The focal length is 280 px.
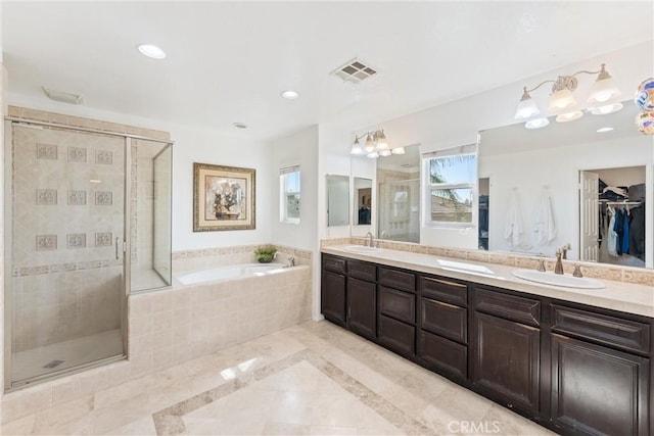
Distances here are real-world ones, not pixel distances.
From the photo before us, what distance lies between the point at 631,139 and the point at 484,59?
3.66ft

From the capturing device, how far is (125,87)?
98.5 inches

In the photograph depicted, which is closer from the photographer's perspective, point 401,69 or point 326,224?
point 401,69

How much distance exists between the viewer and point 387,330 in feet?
9.12

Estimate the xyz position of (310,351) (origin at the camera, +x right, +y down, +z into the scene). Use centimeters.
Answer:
(-17, 135, 281)

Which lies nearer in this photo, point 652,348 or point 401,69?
point 652,348

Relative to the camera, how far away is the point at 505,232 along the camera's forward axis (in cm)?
247

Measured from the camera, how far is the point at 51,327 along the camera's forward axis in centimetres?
286

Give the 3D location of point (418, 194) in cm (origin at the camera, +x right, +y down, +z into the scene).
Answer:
(106, -27, 322)

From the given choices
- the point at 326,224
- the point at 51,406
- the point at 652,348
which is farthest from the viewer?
the point at 326,224

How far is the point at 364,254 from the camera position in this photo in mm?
3031

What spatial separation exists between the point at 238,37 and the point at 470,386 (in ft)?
9.84

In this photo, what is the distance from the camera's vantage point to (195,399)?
209 cm

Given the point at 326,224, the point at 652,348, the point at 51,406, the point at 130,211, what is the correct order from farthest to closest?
the point at 326,224, the point at 130,211, the point at 51,406, the point at 652,348

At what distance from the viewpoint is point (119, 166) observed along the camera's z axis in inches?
116

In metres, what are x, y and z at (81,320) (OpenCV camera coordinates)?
(-2.65, 1.10, 3.01)

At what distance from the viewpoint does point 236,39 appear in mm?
1800

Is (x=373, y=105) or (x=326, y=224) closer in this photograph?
(x=373, y=105)

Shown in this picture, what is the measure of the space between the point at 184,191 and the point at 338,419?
10.4 ft

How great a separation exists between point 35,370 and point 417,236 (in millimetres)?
3645

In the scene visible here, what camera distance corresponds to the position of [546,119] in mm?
2236

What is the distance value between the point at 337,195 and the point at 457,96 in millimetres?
1797

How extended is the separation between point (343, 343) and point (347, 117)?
2.58m
